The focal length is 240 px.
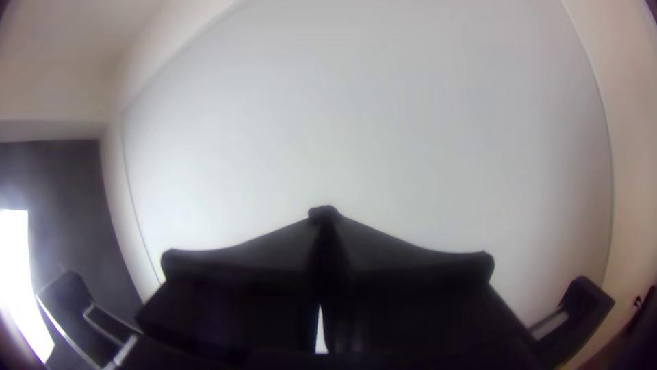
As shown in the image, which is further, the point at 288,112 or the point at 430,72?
the point at 288,112

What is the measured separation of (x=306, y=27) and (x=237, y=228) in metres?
0.558

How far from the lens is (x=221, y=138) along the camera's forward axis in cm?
58.8

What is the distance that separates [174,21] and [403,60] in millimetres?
818

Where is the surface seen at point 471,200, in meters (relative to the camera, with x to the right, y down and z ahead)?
(0.305, 0.093, 0.434)

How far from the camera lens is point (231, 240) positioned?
0.607 meters

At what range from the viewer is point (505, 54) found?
0.389m

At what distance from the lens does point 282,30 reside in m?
0.522

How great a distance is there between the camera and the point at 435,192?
456 millimetres

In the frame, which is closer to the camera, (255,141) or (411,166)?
(411,166)

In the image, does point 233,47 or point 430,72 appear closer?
point 430,72

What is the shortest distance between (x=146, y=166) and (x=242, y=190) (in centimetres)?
51.1

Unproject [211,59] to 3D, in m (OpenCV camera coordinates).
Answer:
(-0.347, -0.288, 0.586)

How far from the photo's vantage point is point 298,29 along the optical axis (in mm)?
511

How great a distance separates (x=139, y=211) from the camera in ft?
2.520

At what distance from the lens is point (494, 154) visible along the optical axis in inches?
16.37

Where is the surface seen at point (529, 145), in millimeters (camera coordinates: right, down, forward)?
(451, -26, 386)

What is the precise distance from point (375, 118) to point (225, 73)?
419 millimetres

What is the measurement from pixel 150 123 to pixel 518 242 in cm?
119.8

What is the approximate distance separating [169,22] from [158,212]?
738 mm

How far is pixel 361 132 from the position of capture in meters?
0.494
